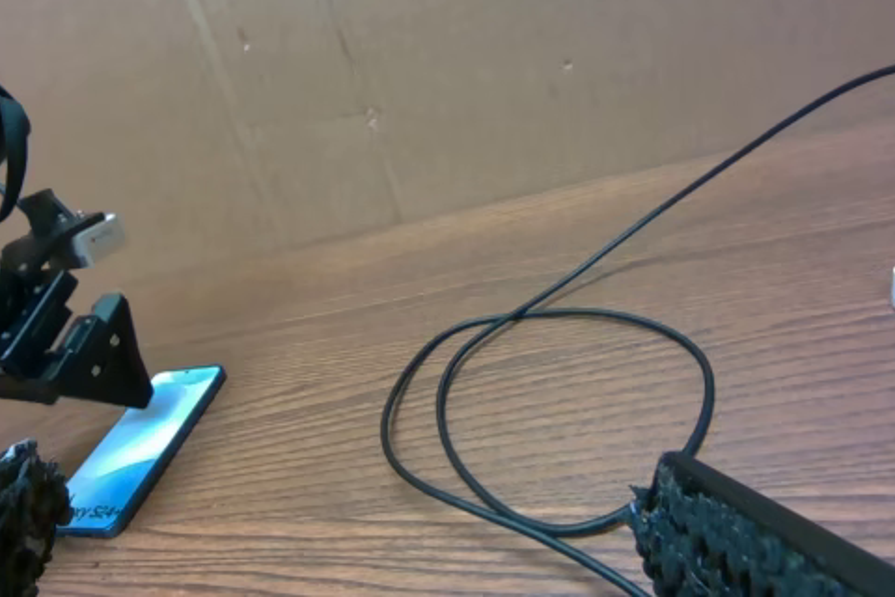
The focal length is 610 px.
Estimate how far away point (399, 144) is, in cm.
61.1
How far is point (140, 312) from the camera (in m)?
0.682
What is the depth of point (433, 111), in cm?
58.8
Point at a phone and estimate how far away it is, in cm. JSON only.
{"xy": [116, 476], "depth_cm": 41.4}
